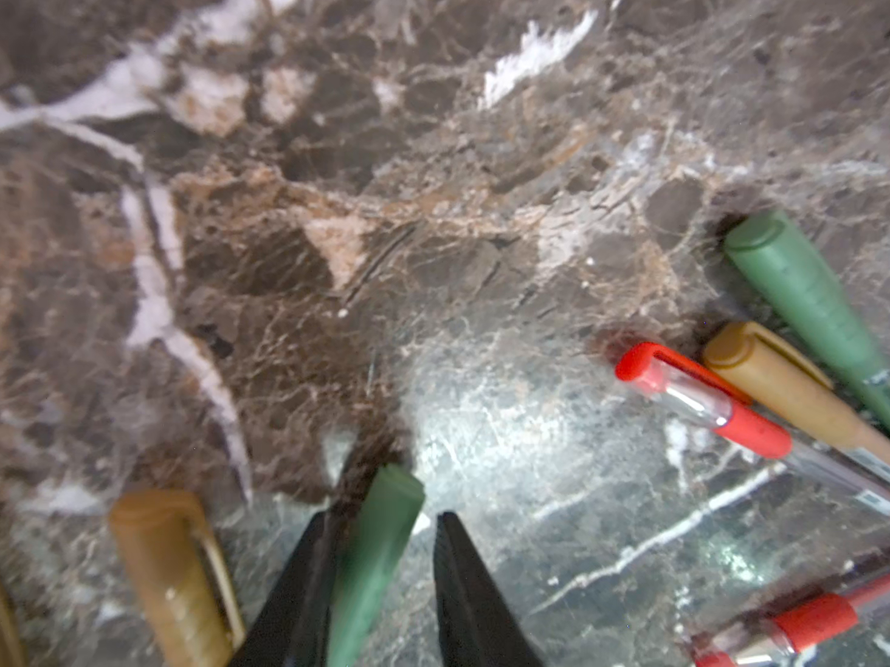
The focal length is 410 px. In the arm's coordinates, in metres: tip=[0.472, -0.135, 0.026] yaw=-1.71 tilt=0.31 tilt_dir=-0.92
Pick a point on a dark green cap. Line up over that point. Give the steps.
Dark green cap: pixel (377, 544)
Where the gripper would land: (385, 532)
Gap right in the picture ≈ -0.002 m
Gap up in the picture ≈ -0.001 m
Picture right, in the arm's axes = (cos(yaw), sin(yaw)) = (cos(-1.71), sin(-1.71)) = (-0.139, -0.990)
Picture up, in the arm's axes = (-sin(yaw), cos(yaw)) = (0.990, -0.139)
Move = gap right × picture right + gap up × picture up = -0.002 × (-0.139, -0.990) + (-0.001) × (0.990, -0.139) = (-0.001, 0.002) m
Target = tip + move = (0.472, -0.135) + (-0.001, 0.002) = (0.471, -0.133) m
Distance to move = √((-0.001)² + 0.002²) = 0.002 m
Lined up already (within 0.02 m)? 0.002 < 0.02, so yes
